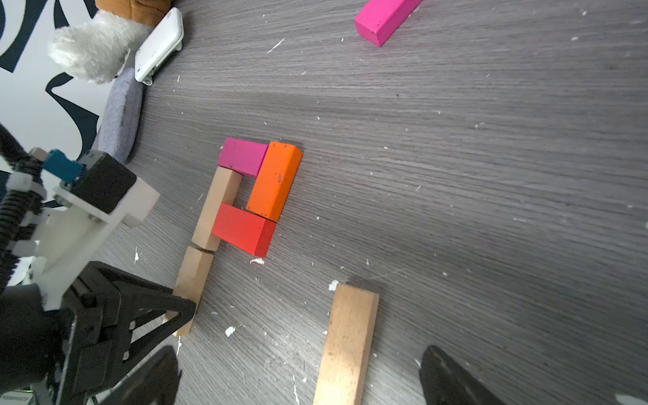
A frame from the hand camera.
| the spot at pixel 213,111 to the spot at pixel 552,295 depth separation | 17.7 cm |
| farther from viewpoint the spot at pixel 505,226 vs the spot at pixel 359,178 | the spot at pixel 359,178 |
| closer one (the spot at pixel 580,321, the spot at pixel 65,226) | the spot at pixel 580,321 |
